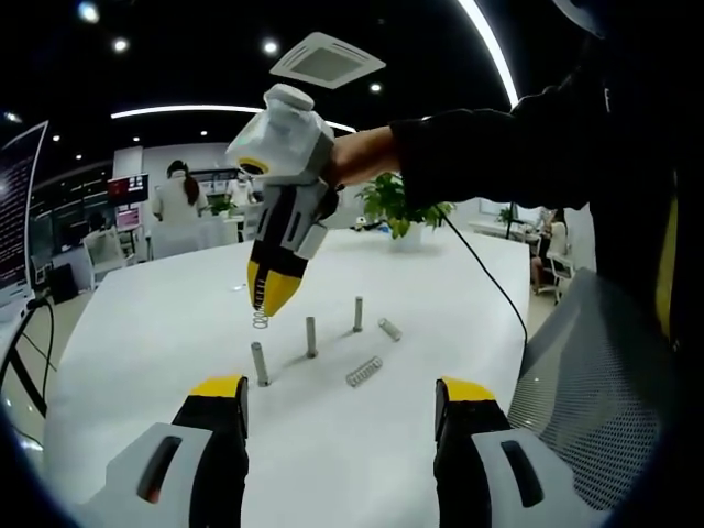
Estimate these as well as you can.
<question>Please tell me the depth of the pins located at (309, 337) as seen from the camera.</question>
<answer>292 mm</answer>
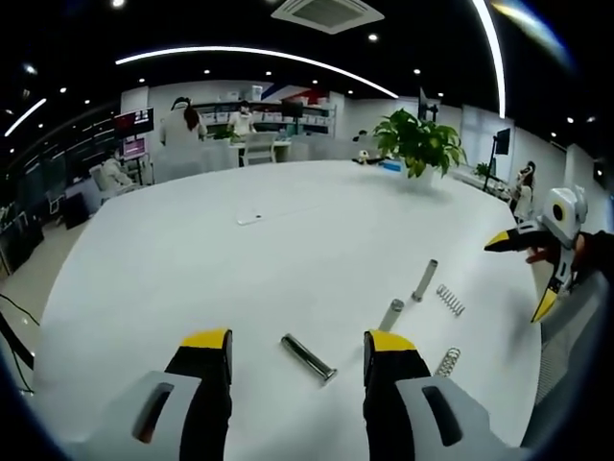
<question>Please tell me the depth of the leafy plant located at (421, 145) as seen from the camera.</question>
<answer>597 mm</answer>
